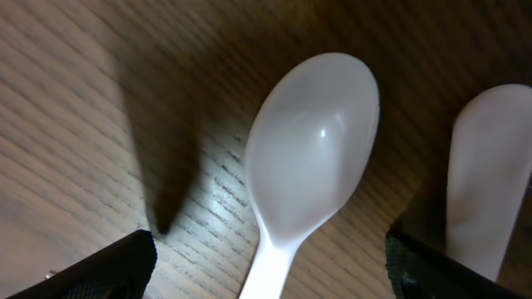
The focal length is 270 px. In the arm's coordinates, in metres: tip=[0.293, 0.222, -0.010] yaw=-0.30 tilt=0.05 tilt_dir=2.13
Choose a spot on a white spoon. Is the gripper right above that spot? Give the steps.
White spoon: at (312, 142)
Spot straight below the gripper: (265, 245)
Offset right in the image: about 0.013 m
Offset up in the image: about 0.041 m
Image right, in the arm's axes = (cos(yaw), sin(yaw)) = (cos(-0.30), sin(-0.30)) = (0.955, -0.296)
Image up, in the arm's axes = (-sin(yaw), cos(yaw)) = (0.296, 0.955)
Move = offset right * image right + offset up * image up = 0.013 * (0.955, -0.296) + 0.041 * (0.296, 0.955) = (0.025, 0.035) m
Target = tip + move = (0.293, 0.222) + (0.025, 0.035) = (0.318, 0.257) m
Length of the move = sqrt(0.025^2 + 0.035^2) = 0.043 m
Lined up (within 0.02 m)? 0.043 >= 0.02, so no
